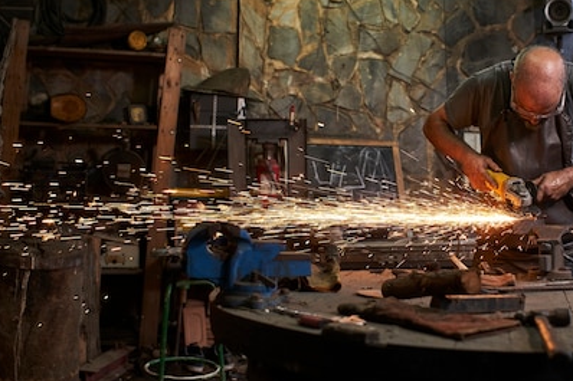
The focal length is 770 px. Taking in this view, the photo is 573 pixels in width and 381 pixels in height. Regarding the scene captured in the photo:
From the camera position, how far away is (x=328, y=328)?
69.7 inches

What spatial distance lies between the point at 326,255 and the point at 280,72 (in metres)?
4.12

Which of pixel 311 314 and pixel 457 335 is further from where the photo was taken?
pixel 311 314

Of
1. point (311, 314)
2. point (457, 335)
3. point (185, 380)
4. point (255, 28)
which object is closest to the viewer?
point (457, 335)

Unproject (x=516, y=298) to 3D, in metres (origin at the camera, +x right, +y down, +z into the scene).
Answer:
(0.63, 0.30, 2.08)

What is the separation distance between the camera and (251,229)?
4.82 meters

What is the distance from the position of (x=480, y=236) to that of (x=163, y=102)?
312 centimetres

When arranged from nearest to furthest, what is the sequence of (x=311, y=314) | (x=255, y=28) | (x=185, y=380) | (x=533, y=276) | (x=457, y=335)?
1. (x=457, y=335)
2. (x=311, y=314)
3. (x=533, y=276)
4. (x=185, y=380)
5. (x=255, y=28)

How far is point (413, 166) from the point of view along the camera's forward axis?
6.82 meters

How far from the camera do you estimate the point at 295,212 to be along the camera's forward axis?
551 centimetres

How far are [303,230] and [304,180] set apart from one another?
695 mm

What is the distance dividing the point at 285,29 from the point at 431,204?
1967mm

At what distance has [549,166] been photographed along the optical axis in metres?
3.59

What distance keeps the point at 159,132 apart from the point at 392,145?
204cm

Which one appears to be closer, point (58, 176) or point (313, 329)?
point (313, 329)

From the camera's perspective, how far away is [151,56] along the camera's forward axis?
5986 millimetres

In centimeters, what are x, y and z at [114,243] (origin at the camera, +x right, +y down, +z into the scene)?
(-128, 40, 582)

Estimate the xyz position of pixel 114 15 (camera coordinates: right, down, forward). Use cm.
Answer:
(-139, -142, 632)

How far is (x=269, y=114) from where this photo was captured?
6554 mm

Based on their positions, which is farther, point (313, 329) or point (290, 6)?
point (290, 6)

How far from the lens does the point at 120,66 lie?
6.32 metres

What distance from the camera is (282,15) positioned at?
21.7 feet

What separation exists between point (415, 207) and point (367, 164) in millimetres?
556
